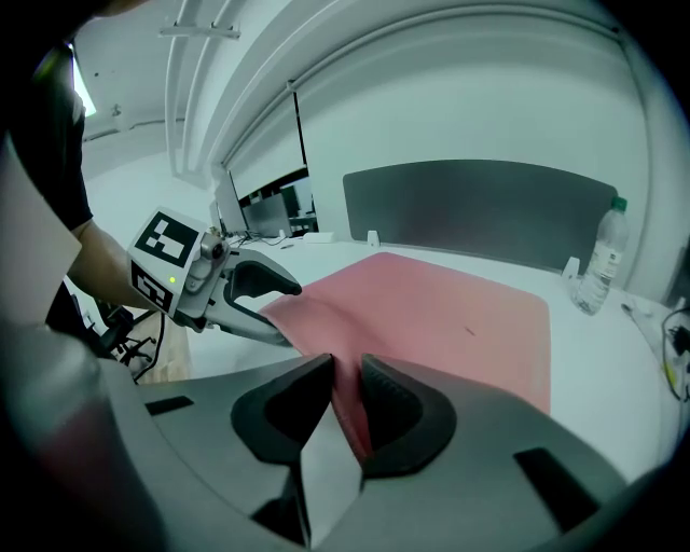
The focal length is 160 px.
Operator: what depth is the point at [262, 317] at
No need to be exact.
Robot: Roughly 172 mm
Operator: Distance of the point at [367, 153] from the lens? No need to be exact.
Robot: Roughly 685 mm
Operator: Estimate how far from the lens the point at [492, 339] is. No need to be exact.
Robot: Roughly 161 mm
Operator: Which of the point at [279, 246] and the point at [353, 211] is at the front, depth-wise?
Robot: The point at [353, 211]
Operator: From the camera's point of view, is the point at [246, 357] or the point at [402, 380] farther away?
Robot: The point at [246, 357]
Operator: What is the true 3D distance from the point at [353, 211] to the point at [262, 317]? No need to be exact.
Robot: Roughly 490 mm
